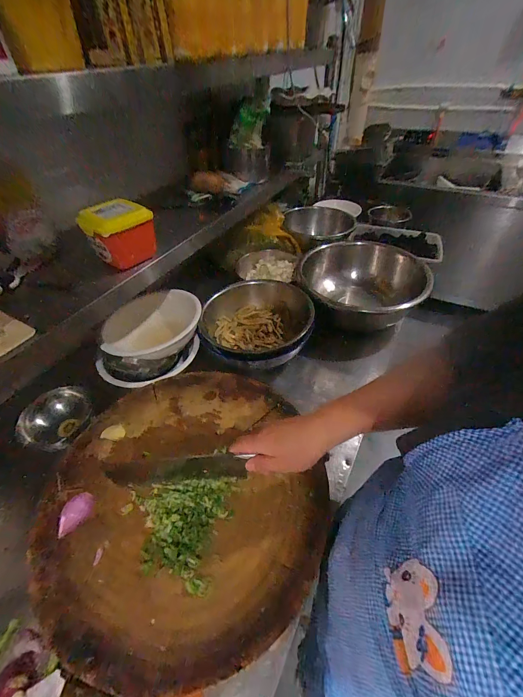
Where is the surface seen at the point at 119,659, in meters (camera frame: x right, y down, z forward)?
(-0.170, 0.372, 0.353)

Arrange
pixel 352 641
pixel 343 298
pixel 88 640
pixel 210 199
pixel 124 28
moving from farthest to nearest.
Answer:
pixel 343 298, pixel 210 199, pixel 124 28, pixel 88 640, pixel 352 641

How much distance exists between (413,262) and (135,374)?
78.9 centimetres

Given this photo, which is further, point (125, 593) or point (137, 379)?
point (137, 379)

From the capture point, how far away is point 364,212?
113.9 cm

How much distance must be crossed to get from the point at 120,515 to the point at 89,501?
0.062 metres

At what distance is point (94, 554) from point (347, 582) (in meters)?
0.352

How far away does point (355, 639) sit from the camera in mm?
316

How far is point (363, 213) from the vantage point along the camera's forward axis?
1140 millimetres

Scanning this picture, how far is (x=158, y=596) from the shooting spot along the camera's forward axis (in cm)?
38.9

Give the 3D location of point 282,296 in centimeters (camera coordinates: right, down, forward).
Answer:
(5.9, -14.9, 83.6)

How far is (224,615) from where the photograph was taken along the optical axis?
375 mm

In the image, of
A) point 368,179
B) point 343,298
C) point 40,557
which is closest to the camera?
point 40,557

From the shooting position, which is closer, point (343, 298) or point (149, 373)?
point (149, 373)

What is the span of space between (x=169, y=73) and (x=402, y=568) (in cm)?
81.1

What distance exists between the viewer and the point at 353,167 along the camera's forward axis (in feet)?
3.923

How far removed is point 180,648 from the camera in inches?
14.00

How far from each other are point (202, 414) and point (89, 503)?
227 mm

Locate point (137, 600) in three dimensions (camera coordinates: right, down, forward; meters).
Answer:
(-0.164, 0.332, 0.389)

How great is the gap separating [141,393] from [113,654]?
1.278ft

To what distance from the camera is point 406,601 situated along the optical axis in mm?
229

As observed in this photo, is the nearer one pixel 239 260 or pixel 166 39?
pixel 166 39

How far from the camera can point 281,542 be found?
16.82 inches
